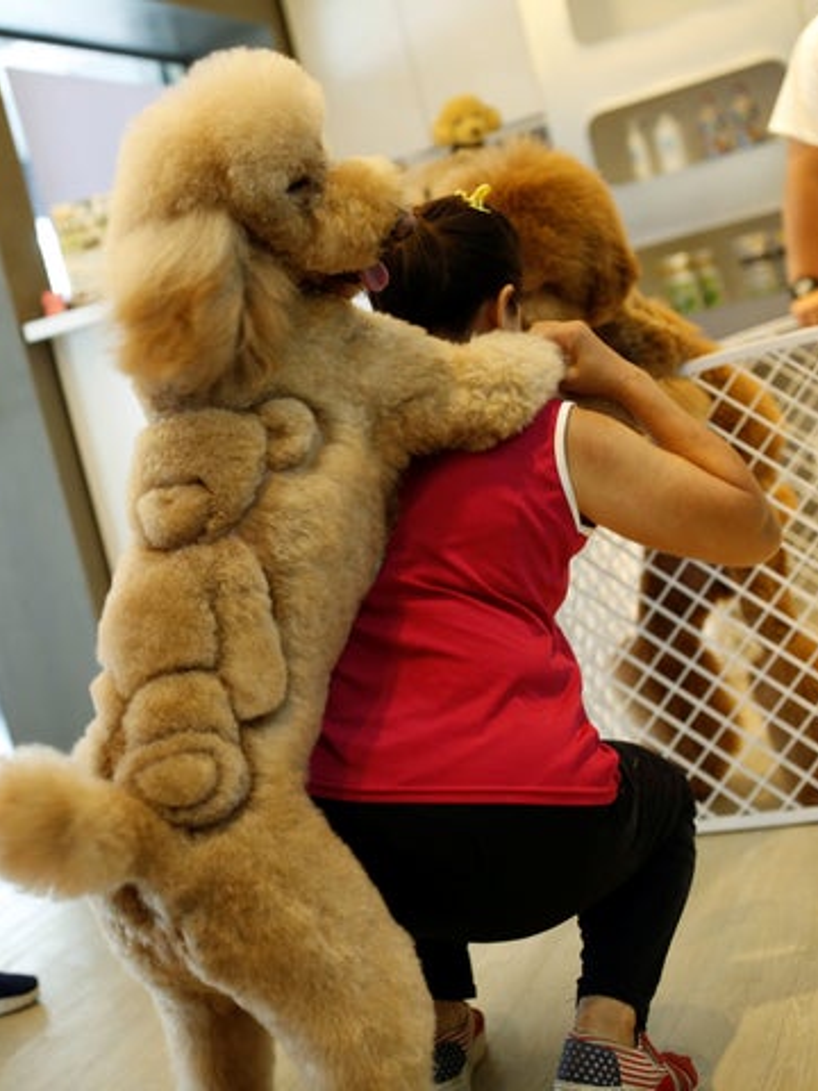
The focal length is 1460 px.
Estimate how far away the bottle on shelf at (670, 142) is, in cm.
386.3
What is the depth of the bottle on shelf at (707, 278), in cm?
384.6
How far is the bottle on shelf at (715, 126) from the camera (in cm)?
385.7
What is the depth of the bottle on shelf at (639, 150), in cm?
392.4
